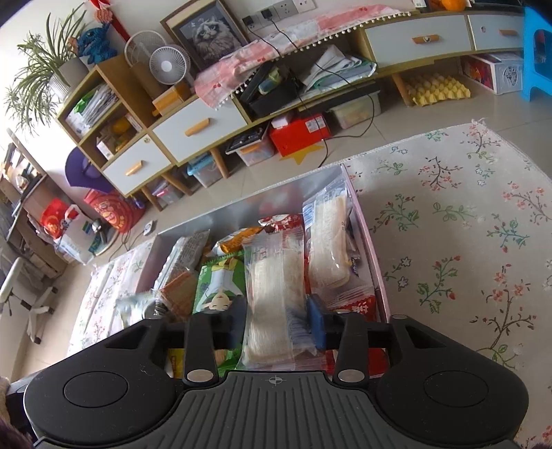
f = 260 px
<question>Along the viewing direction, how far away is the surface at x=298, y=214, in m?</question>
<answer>roughly 0.261 m</answer>
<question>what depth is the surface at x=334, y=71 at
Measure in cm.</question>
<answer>roughly 75.9 cm</answer>
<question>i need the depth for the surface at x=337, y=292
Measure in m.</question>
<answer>roughly 0.183 m</answer>
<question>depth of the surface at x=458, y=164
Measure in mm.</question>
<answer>roughly 225 mm</answer>
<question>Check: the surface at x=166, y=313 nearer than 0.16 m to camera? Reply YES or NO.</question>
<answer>NO</answer>
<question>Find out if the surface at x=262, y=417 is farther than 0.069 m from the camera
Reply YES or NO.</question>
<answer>NO</answer>
